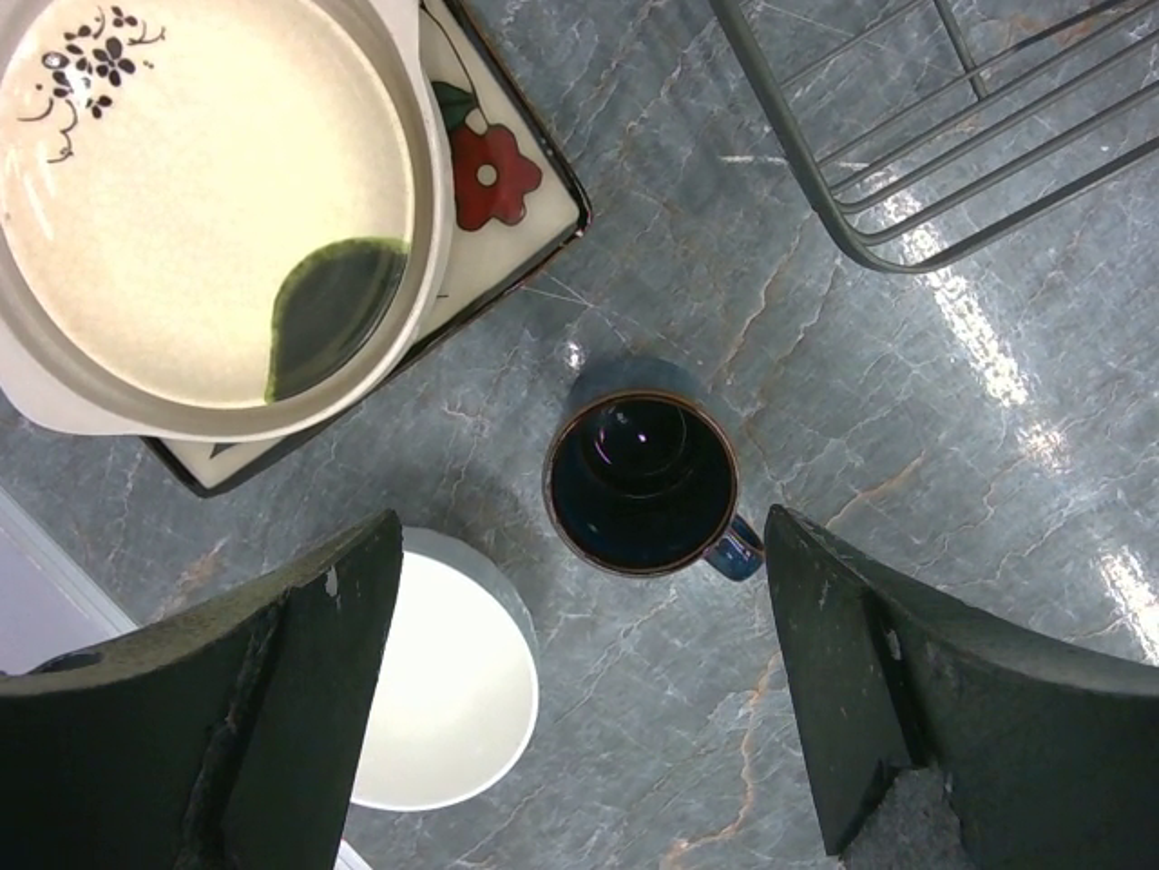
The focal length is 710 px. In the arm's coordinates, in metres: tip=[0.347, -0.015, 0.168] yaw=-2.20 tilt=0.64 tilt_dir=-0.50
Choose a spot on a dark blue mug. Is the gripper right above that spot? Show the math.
Dark blue mug: at (641, 479)
Going straight down, the gripper lands at: (622, 394)
Offset right in the image ≈ 0.009 m
Offset up in the image ≈ -0.036 m
Image right, in the arm's axes = (cos(yaw), sin(yaw)) = (cos(-2.20), sin(-2.20)) = (-0.589, -0.808)
Image up, in the arm's axes = (-sin(yaw), cos(yaw)) = (0.808, -0.589)
Move = offset right × image right + offset up × image up = 0.009 × (-0.589, -0.808) + (-0.036) × (0.808, -0.589) = (-0.034, 0.014) m
Target = tip + move = (0.347, -0.015) + (-0.034, 0.014) = (0.313, -0.001) m
Length of the move = √((-0.034)² + 0.014²) = 0.037 m
Lined up (within 0.02 m)? 0.037 ≥ 0.02, so no
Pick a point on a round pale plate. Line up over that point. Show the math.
Round pale plate: at (207, 182)
Going straight down, the gripper lands at: (622, 394)
Offset right in the image ≈ -0.151 m
Offset up in the image ≈ 0.084 m
Image right, in the arm's axes = (cos(yaw), sin(yaw)) = (cos(-2.20), sin(-2.20)) = (-0.589, -0.808)
Image up, in the arm's axes = (-sin(yaw), cos(yaw)) = (0.808, -0.589)
Move = offset right × image right + offset up × image up = -0.151 × (-0.589, -0.808) + 0.084 × (0.808, -0.589) = (0.157, 0.073) m
Target = tip + move = (0.347, -0.015) + (0.157, 0.073) = (0.504, 0.058) m
Length of the move = √(0.157² + 0.073²) = 0.173 m
Lined up already (within 0.02 m)? 0.173 ≥ 0.02, so no
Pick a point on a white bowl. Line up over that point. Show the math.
White bowl: at (457, 698)
Going straight down, the gripper lands at: (622, 394)
Offset right in the image ≈ -0.067 m
Offset up in the image ≈ -0.124 m
Image right, in the arm's axes = (cos(yaw), sin(yaw)) = (cos(-2.20), sin(-2.20)) = (-0.589, -0.808)
Image up, in the arm's axes = (-sin(yaw), cos(yaw)) = (0.808, -0.589)
Move = offset right × image right + offset up × image up = -0.067 × (-0.589, -0.808) + (-0.124) × (0.808, -0.589) = (-0.061, 0.127) m
Target = tip + move = (0.347, -0.015) + (-0.061, 0.127) = (0.286, 0.112) m
Length of the move = √((-0.061)² + 0.127²) = 0.141 m
Lined up already (within 0.02 m)? 0.141 ≥ 0.02, so no
